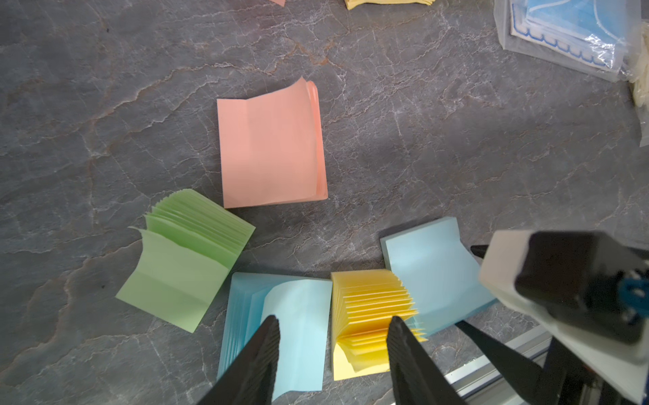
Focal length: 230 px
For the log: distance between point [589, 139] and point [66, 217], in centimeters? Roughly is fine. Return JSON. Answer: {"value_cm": 53}
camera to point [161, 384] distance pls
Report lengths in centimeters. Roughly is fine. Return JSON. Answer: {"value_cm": 15}
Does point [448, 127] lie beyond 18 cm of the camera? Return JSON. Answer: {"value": true}
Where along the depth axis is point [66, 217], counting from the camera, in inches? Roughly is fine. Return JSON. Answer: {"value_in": 6}
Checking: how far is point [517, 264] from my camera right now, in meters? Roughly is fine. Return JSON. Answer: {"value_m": 0.10}
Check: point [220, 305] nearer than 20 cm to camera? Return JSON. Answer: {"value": true}
